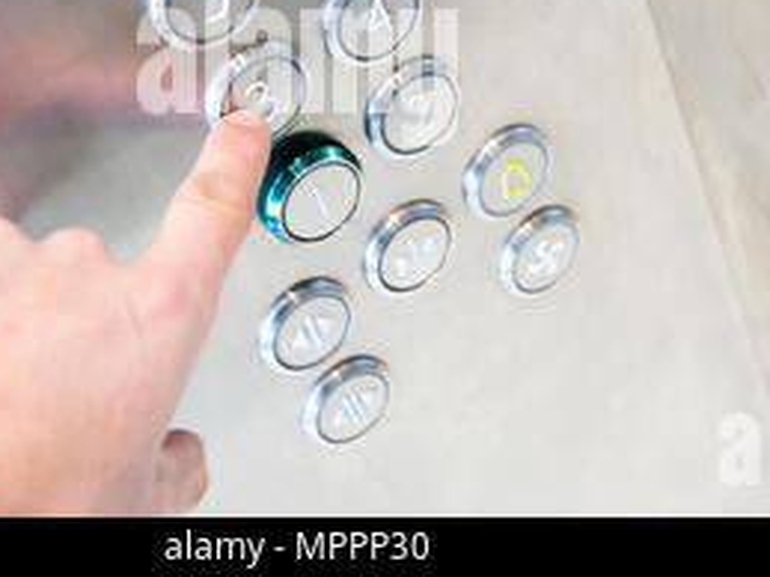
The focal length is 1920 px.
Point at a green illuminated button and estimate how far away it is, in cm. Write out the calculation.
Position in the image: (310, 188)
Edge pixels: (280, 239), (334, 141)
Span in the image = √((334 − 280)² + (239 − 141)²) = 112 px
True span ≈ 3.3 cm
Depth = focal length × true span ÷ span in the image = 1920 × 3.3 ÷ 112 = 56.6 cm
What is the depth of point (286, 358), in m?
0.600
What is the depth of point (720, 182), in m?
0.678
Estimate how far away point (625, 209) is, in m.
0.658
